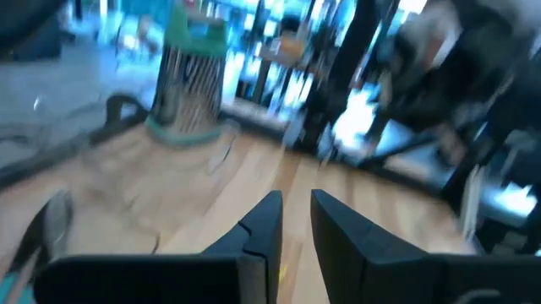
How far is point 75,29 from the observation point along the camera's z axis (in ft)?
11.255

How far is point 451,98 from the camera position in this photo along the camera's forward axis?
29.7 cm

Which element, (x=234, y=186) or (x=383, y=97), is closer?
(x=383, y=97)

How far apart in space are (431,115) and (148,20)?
12.775 feet

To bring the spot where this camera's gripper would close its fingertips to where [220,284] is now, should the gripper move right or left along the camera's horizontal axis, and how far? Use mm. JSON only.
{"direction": "left", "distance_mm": 17}

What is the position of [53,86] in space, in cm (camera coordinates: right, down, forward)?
(-195.6, -60.9, 242.2)

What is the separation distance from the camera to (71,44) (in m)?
3.460

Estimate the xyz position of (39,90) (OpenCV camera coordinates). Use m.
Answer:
(-1.968, -0.539, 2.287)

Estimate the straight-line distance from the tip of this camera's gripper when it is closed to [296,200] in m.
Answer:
0.403

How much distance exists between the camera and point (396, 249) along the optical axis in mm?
60

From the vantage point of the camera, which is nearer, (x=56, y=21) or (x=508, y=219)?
(x=508, y=219)

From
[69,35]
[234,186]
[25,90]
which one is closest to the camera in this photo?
[234,186]

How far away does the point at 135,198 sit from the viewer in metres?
0.403

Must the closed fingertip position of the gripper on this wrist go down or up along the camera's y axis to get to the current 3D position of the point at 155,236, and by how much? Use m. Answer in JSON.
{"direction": "down", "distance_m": 0.088}

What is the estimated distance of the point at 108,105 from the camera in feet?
1.925

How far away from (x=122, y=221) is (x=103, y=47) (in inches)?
160.72

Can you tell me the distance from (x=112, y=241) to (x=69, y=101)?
2512 millimetres

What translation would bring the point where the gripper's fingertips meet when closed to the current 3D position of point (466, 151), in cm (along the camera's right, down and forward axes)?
(20.8, -2.2, 19.6)

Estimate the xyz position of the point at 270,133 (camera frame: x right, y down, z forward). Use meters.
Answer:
(-0.004, -0.053, 0.698)

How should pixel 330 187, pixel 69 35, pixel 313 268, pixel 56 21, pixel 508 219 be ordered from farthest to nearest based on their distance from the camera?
pixel 69 35
pixel 56 21
pixel 508 219
pixel 330 187
pixel 313 268

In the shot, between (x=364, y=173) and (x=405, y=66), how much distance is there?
390 mm

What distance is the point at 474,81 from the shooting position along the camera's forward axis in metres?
0.283

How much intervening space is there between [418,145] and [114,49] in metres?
4.021

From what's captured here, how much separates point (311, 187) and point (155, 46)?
11.837 feet

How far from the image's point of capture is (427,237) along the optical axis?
20.09 inches

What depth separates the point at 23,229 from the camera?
315mm

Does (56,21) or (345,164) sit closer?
(345,164)
